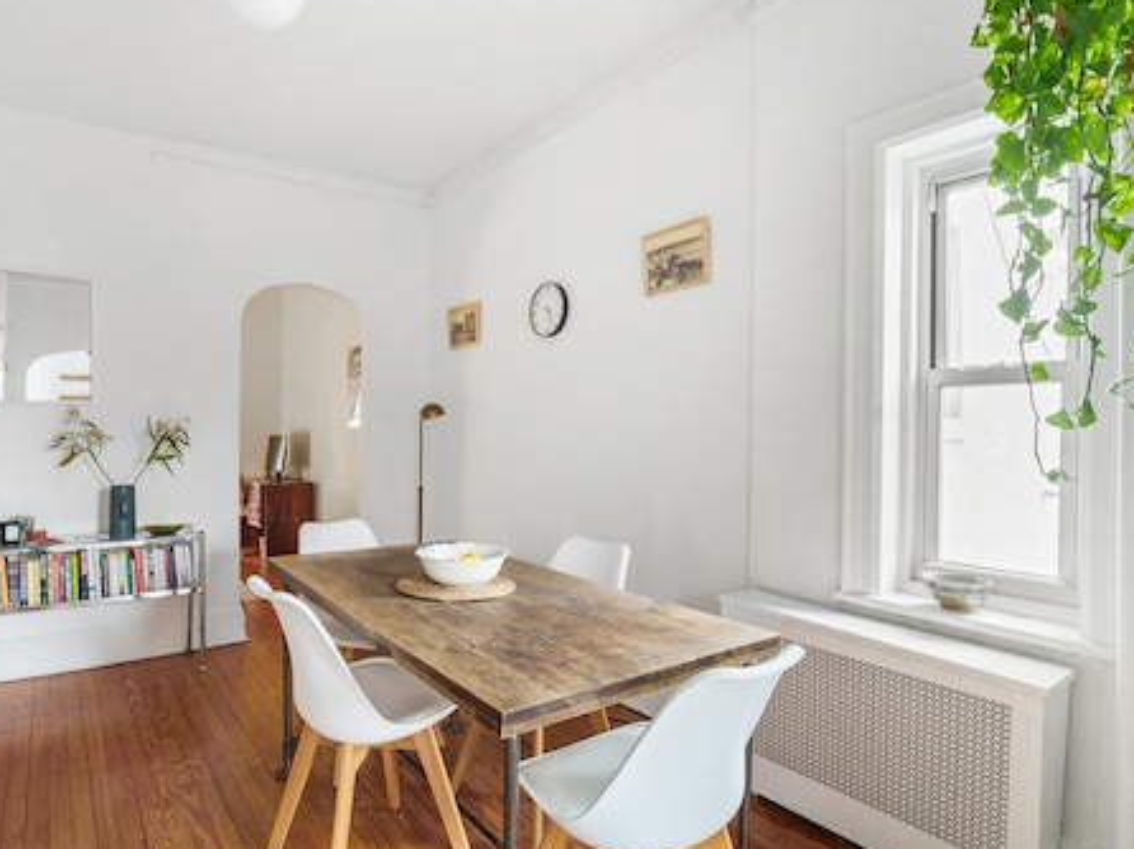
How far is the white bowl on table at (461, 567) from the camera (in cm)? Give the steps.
Edge pixels: (415, 554), (509, 554)
Actual span: about 28.5 cm
Span in pixels = 509 - 415 = 94 px
Focal length: about 690 px
Distance = focal length * actual span / span in pixels = 690 * 28.5 / 94 = 209.2 cm
